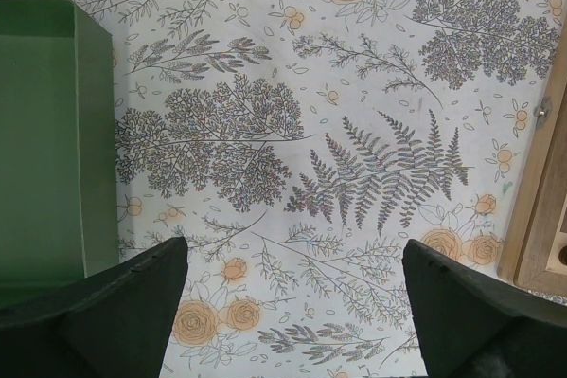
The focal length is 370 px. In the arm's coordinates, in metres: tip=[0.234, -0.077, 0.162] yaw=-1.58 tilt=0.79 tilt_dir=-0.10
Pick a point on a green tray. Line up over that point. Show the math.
Green tray: pixel (55, 213)
Spot straight below the gripper: (277, 207)
Error right in the picture ≈ -0.172 m
Error up in the picture ≈ -0.005 m
Picture right, in the arm's axes = (cos(yaw), sin(yaw)) = (cos(-1.58), sin(-1.58)) = (-0.009, -1.000)
Picture up, in the arm's axes = (-sin(yaw), cos(yaw)) = (1.000, -0.009)
Move = error right * picture right + error up * picture up = -0.172 * (-0.009, -1.000) + (-0.005) * (1.000, -0.009) = (-0.003, 0.172) m
Goal = tip + move = (0.234, -0.077) + (-0.003, 0.172) = (0.231, 0.095) m
Distance to move = sqrt((-0.003)^2 + 0.172^2) = 0.172 m
Lined up already (within 0.02 m)? 0.172 >= 0.02, so no
